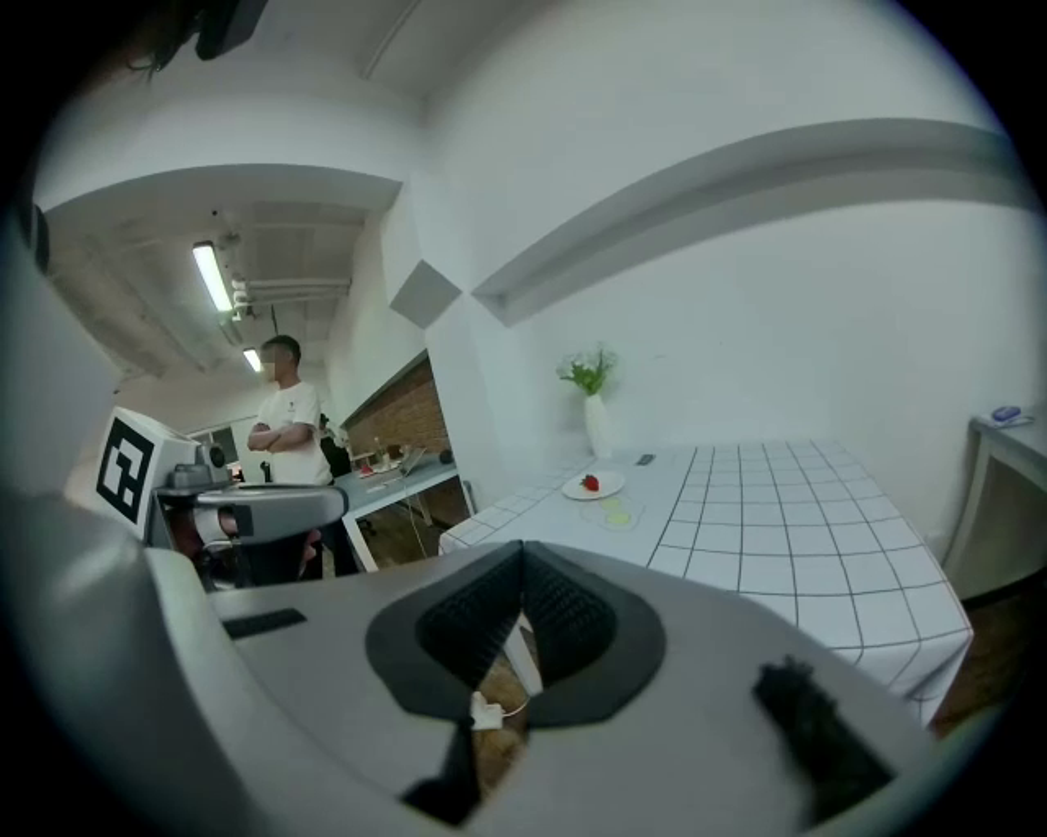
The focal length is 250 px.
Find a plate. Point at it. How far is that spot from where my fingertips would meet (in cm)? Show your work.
Where the fingertips would meet: pixel (511, 532), depth: about 10.7 cm
Plate: pixel (612, 481), depth: about 53.0 cm
Ahead = object depth - fingertip depth = 53.0 - 10.7 = 42.3 cm
Right of the fingertips: about 20.0 cm
Down from the fingertips: about 9.4 cm
Straight-line distance = sqrt(ahead^2 + right^2 + down^2) = sqrt(42.3^2 + 20.0^2 + 9.4^2) = 47.7 cm
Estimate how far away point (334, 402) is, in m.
4.240
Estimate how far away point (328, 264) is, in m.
2.042
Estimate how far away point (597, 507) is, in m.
0.451
